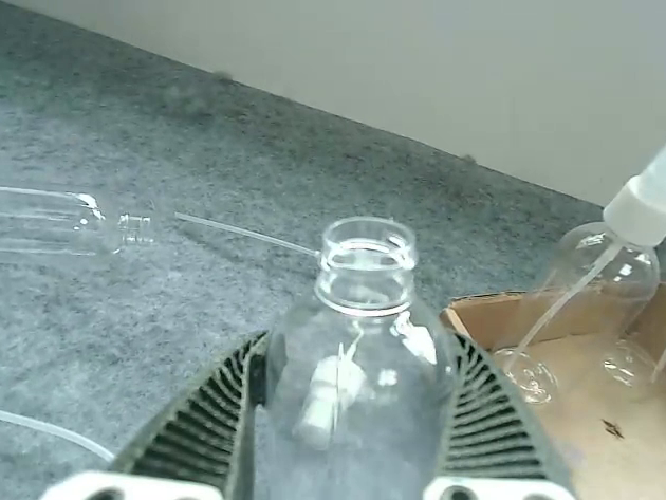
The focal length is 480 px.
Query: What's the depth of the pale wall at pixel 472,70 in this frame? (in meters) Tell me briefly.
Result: The pale wall at pixel 472,70 sits about 0.390 m away.
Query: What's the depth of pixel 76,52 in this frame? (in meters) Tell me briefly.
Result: Pixel 76,52 sits about 0.451 m away.
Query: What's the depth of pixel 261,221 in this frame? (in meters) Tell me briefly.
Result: Pixel 261,221 sits about 0.313 m away.
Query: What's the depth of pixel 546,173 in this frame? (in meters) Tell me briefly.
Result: Pixel 546,173 sits about 0.416 m away.
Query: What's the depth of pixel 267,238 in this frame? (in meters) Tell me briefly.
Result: Pixel 267,238 sits about 0.300 m away.
